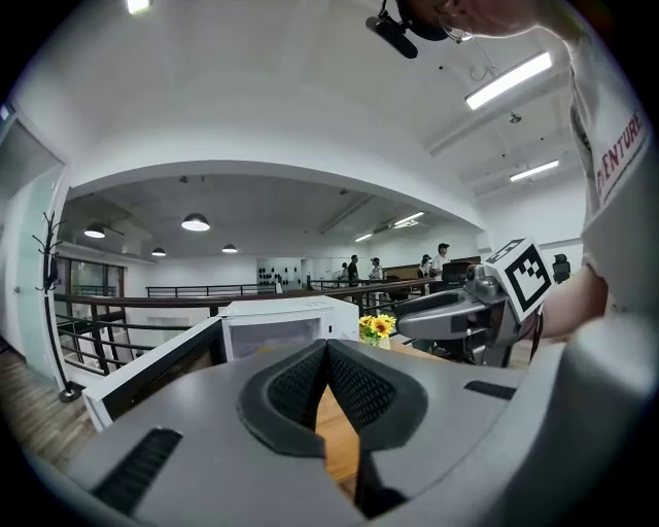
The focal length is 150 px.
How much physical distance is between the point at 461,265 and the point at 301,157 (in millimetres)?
1671

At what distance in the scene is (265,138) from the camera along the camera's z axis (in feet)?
3.683

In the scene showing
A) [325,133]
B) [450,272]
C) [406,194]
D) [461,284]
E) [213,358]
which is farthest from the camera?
[406,194]

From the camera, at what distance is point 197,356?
8.38 inches

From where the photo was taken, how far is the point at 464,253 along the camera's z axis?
375.4cm

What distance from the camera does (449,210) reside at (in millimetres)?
2171

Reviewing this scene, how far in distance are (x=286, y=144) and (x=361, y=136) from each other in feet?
3.371

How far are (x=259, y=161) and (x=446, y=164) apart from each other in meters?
3.649

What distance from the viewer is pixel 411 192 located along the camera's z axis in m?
1.765

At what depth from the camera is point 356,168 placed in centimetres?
145.7

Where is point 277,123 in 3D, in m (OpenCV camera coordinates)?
(-0.507, -1.402, 1.190)

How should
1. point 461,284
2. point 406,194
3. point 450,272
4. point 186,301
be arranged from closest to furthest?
point 186,301 → point 461,284 → point 450,272 → point 406,194

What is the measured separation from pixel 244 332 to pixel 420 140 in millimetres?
3667

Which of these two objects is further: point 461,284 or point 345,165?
point 345,165

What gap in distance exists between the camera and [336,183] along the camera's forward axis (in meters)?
1.480

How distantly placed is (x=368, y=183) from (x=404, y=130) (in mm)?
1775

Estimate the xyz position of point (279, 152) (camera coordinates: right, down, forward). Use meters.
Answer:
(-0.426, -0.967, 1.153)

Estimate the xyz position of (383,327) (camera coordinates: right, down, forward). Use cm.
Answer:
(22.2, 26.0, 58.1)

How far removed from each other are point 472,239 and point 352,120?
454.9 cm

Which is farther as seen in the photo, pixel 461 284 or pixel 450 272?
pixel 450 272

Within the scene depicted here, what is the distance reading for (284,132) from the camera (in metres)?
1.205

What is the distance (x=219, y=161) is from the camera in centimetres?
95.6

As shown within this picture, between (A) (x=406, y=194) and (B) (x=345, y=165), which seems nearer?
(B) (x=345, y=165)
